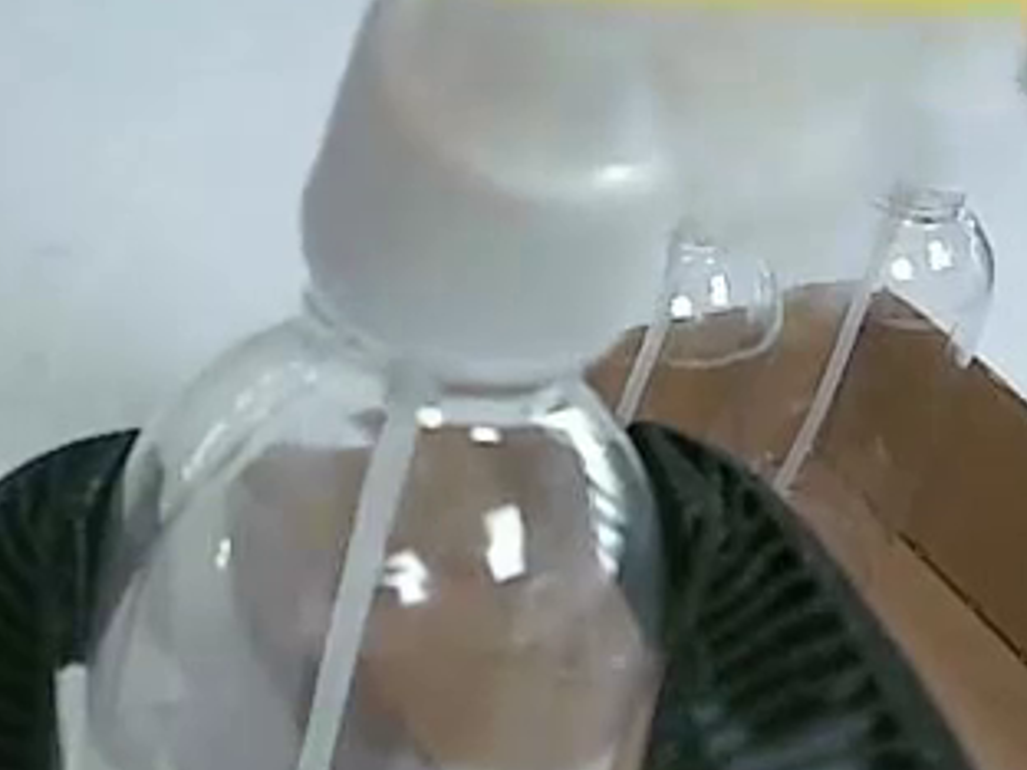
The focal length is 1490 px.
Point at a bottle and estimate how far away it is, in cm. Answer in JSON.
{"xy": [376, 666], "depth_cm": 10.9}
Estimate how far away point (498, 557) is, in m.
0.108
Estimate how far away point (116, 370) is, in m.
0.384
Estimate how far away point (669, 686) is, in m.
0.095
